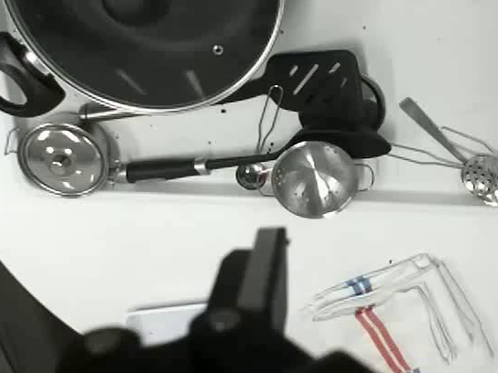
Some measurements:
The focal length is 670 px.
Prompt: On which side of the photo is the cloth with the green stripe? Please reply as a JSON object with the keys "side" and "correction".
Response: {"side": "right", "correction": "The cloth has no green stripe; its stripes are red and blue."}

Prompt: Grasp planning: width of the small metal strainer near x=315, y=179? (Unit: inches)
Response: 3.8 in

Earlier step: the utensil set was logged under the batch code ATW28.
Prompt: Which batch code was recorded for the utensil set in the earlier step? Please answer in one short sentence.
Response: The recorded batch code was ATW28.

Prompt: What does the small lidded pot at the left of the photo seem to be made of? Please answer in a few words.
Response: Shiny, silver-coloured metal

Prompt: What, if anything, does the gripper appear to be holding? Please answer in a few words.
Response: Nothing visible

